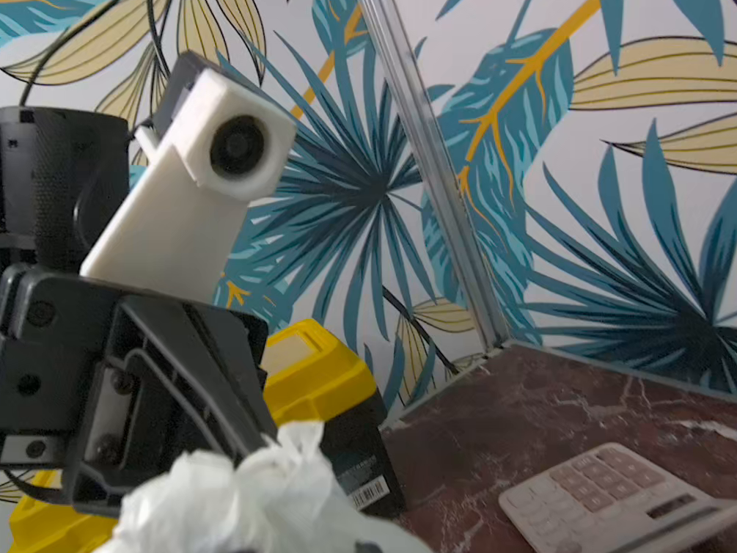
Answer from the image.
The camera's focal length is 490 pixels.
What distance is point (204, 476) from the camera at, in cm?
That's 8.8 cm.
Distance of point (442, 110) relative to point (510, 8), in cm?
Around 17.2 cm, point to point.
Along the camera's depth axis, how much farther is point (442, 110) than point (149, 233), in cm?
About 55.5 cm.
